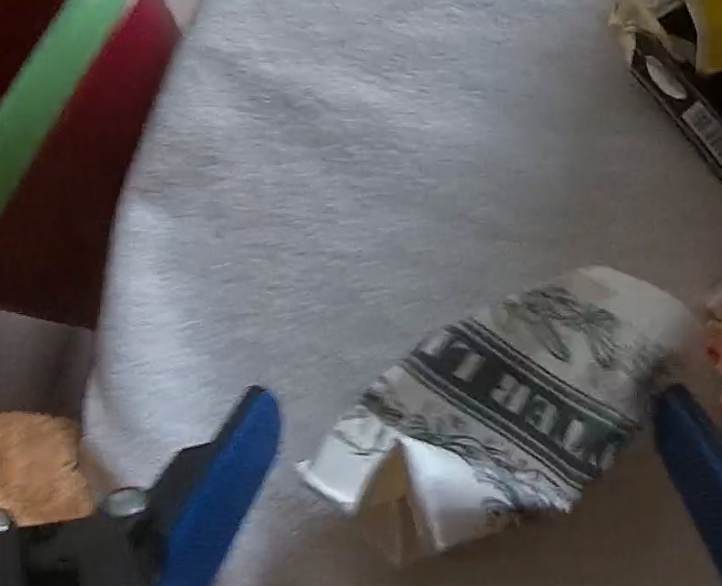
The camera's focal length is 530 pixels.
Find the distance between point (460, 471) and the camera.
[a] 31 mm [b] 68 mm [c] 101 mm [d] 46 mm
[c]
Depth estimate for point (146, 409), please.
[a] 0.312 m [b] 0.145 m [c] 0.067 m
[b]
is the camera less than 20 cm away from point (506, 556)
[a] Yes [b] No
[a]
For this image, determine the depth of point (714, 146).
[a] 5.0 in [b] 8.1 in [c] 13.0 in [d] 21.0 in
[a]
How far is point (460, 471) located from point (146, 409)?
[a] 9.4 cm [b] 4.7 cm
[a]
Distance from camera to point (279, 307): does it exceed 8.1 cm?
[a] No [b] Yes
[b]
